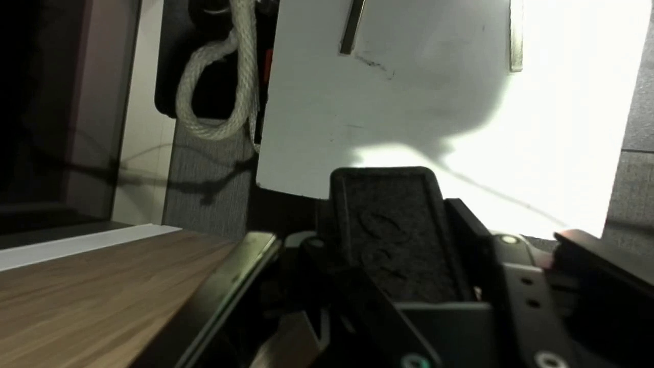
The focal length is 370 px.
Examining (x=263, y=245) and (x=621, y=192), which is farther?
(x=621, y=192)

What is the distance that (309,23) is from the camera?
35.0 cm

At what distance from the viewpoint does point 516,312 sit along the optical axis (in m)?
0.085

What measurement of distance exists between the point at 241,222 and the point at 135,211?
1.365 ft

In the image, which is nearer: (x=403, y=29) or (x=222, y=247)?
(x=403, y=29)

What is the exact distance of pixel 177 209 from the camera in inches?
55.63

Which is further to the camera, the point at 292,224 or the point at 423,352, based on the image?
the point at 292,224

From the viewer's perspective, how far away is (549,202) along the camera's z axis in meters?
0.309

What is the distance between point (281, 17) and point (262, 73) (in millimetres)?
68

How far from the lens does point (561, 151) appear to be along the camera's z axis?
30.5 centimetres

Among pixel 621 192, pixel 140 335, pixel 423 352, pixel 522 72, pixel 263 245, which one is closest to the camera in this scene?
pixel 423 352

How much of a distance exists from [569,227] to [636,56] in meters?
0.141

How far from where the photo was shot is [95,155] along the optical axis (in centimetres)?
141.8

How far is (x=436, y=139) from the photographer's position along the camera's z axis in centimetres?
32.5

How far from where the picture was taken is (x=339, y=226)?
0.148 meters

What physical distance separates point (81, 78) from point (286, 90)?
1.386m

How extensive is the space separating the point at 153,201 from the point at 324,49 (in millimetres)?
1258

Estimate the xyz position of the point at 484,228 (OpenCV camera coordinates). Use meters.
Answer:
(0.057, 0.016, 0.136)

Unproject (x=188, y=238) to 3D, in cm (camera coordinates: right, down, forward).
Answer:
(-46.8, 18.5, 127.8)

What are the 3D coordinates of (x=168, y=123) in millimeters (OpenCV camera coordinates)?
(-587, -224, 1396)

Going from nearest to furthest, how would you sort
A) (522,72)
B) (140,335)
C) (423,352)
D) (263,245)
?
(423,352)
(263,245)
(522,72)
(140,335)

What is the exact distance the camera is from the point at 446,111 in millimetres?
324

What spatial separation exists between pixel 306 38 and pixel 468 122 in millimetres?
165
